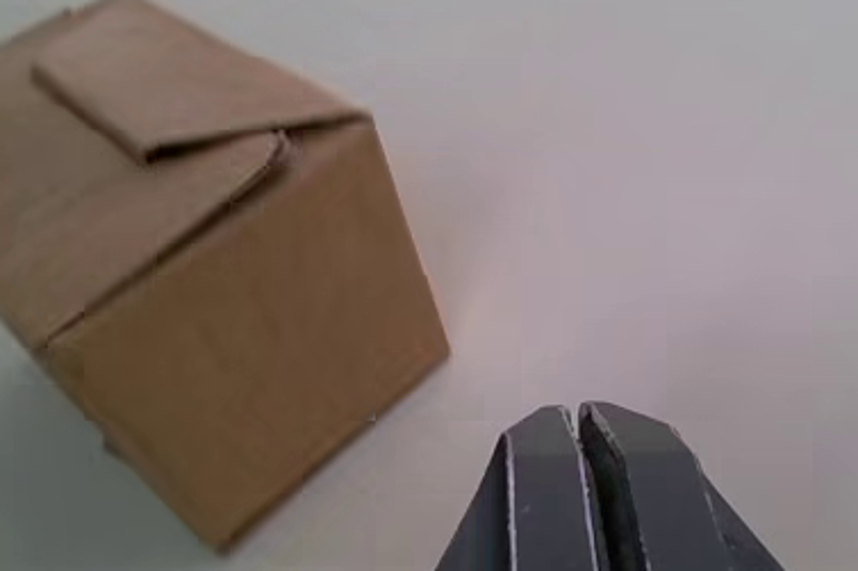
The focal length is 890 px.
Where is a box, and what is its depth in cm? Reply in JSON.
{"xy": [169, 212], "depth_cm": 15.0}
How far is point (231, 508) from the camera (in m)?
0.185
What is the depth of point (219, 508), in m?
0.183
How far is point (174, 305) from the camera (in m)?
0.150
